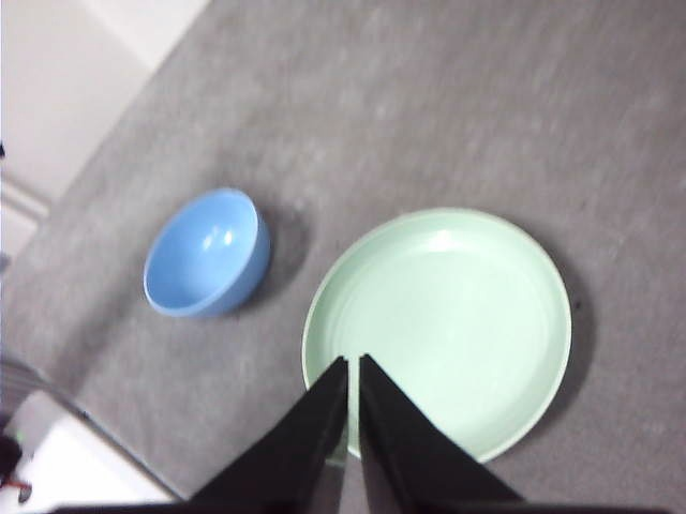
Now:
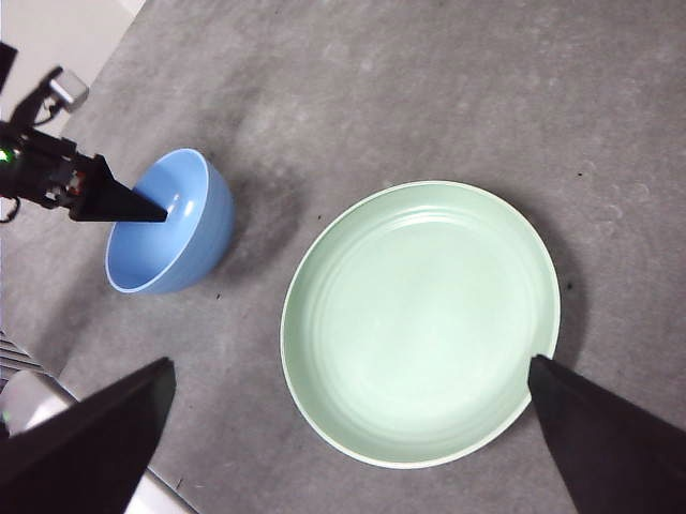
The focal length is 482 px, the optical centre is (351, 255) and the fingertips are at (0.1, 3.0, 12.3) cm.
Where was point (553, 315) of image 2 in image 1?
[564, 332]
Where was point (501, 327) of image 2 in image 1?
[514, 343]
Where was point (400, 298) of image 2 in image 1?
[416, 317]
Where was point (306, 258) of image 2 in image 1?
[325, 281]
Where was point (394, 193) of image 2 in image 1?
[411, 221]
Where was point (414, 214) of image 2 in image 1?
[429, 240]
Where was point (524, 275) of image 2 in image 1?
[536, 295]
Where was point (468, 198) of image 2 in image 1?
[481, 226]
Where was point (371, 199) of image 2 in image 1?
[389, 227]
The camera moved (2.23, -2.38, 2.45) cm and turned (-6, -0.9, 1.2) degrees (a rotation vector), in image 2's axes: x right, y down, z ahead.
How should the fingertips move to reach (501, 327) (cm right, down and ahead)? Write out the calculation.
Match in image 1: (514, 343)
Lens distortion: small
Without the rotation = (514, 343) rotated by (6, 0.9, -1.2) degrees = (522, 289)
Shift in y = 289 - 327 = -38 px
Pixels from centre = 289 - 255 = 34 px
Depth = (focal length · move down - pixels from centre · move ahead) / shift = (482 · (-2.38) - 34 · 2.45) / (-38) = (-1147.16 - 83.3) / (-38) = -1230.46 / (-38) = 32.4 cm
Right of the camera = (x - centre x) · depth / focal length = (501 - 351) · 32.4 / 482 = 10.1 cm
Down from the camera = (y - centre y) · depth / focal length = (327 - 255) · 32.4 / 482 = 4.8 cm
From the fingertips = (right, down, depth) - fingertips = (10.1, 4.8, 32.4) - (0.1, 3.0, 12.3) = (10.0, 1.8, 20.1) cm
Would closing now pinch that exact spot? no
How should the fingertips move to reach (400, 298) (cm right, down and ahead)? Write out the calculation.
Match in image 1: (416, 317)
Lens distortion: small
Without the rotation = (416, 317) rotated by (6, 0.9, -1.2) degrees = (424, 265)
Shift in y = 265 - 298 = -33 px
Pixels from centre = 265 - 255 = 10 px
Depth = (focal length · move down - pixels from centre · move ahead) / shift = (482 · (-2.38) - 10 · 2.45) / (-33) = (-1147.16 - 24.5) / (-33) = -1171.66 / (-33) = 35.5 cm
Right of the camera = (x - centre x) · depth / focal length = (400 - 351) · 35.5 / 482 = 3.6 cm
Down from the camera = (y - centre y) · depth / focal length = (298 - 255) · 35.5 / 482 = 3.2 cm
From the fingertips = (right, down, depth) - fingertips = (3.6, 3.2, 35.5) - (0.1, 3.0, 12.3) = (3.5, 0.2, 23.2) cm
Would closing now pinch that exact spot? no
